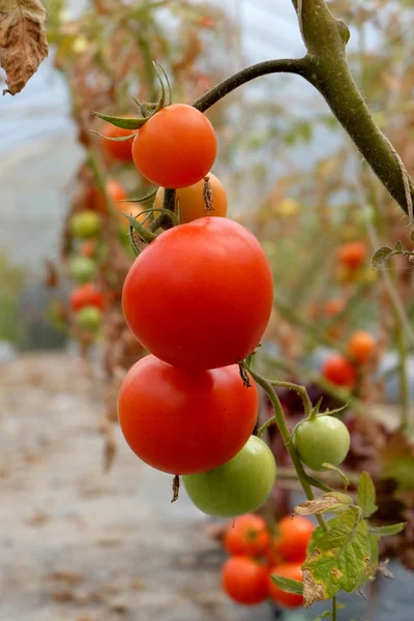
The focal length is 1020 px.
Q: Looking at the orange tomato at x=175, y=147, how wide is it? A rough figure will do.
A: I'd put it at 33 millimeters.
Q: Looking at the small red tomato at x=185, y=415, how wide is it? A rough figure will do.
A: I'd put it at 55 millimeters.
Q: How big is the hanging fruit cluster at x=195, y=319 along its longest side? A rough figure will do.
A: Roughly 172 millimeters at its longest.
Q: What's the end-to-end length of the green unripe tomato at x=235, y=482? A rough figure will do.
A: I'd guess 39 millimeters.
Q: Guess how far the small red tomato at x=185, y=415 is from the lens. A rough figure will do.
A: Estimated at 406 millimeters.
